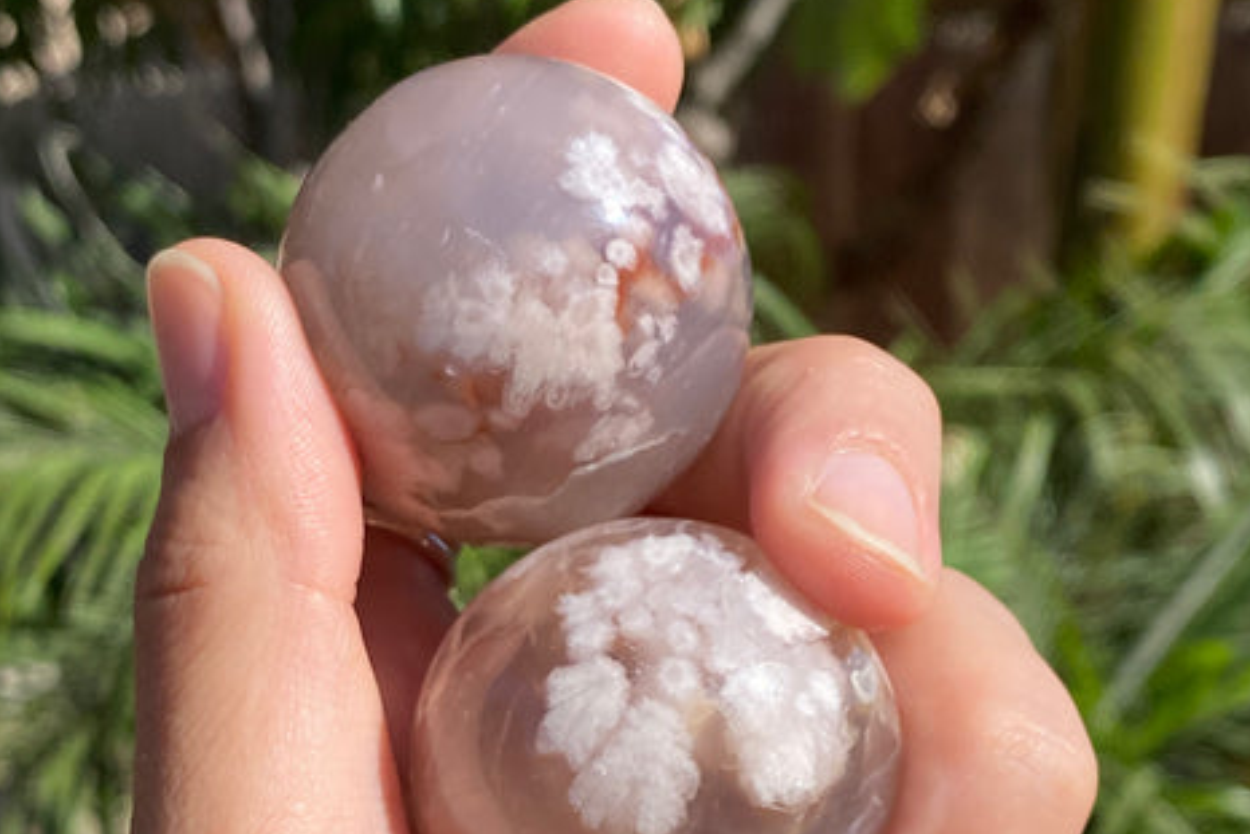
### How far does the surface at column 344, row 371 lie from the point of view of this shot? Spell it out.
Twenty-five centimetres.

### Depth reading at the large agate sphere seen at column 519, row 296? Spell it out.
Twenty-five centimetres.

### Distance of the surface at column 739, row 711 from the lens? Spell it out.
Twenty-four centimetres.

### Tell me the distance from the camera to the surface at column 320, row 403. Spell it out.
Twenty-five centimetres.

